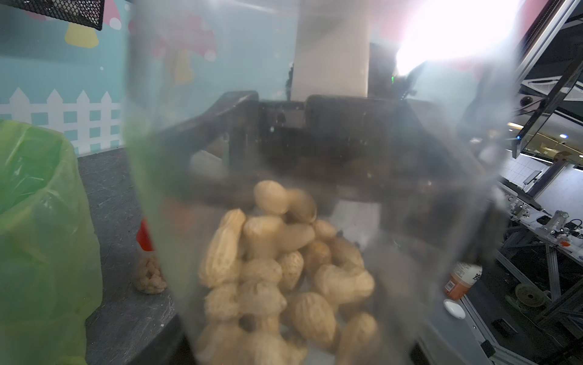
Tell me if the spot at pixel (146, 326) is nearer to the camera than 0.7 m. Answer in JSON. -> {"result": true}
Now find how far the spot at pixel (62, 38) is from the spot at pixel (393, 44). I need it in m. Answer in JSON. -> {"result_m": 0.739}
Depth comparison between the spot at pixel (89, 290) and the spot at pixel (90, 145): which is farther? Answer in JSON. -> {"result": "spot at pixel (90, 145)"}
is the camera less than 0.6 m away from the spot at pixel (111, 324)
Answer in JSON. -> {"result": true}
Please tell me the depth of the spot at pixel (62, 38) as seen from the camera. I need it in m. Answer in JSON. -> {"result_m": 0.475}
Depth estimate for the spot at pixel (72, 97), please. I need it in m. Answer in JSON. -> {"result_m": 0.525}
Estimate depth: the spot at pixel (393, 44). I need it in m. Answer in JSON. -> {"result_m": 0.107}
